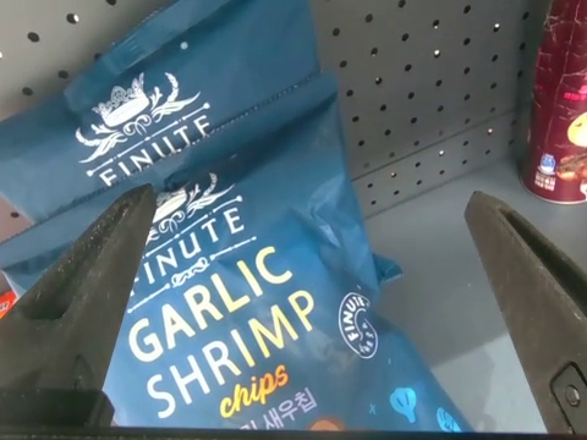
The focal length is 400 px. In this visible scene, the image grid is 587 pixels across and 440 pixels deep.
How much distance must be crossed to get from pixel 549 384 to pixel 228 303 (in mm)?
127

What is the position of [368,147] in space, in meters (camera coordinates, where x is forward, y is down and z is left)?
(0.342, -0.062, -0.063)

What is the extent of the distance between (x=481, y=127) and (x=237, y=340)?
0.301m

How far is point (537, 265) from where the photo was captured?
3.61 inches

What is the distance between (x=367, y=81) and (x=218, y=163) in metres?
0.151

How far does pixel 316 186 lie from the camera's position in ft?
0.712

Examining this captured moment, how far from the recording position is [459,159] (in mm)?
379

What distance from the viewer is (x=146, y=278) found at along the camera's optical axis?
0.627ft

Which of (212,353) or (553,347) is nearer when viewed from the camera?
(553,347)

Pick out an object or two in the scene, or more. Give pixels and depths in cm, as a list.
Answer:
- blue bags (242, 281): 18.4 cm

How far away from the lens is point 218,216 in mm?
192

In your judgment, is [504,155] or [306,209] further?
[504,155]

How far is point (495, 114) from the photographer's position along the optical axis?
1.177ft

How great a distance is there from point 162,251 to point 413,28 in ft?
0.758

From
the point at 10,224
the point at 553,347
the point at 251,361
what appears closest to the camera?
the point at 553,347

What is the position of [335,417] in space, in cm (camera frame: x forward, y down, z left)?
(17.6, 8.7, -1.9)

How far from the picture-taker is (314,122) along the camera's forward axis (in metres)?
0.220

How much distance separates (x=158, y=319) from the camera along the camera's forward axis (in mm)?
185
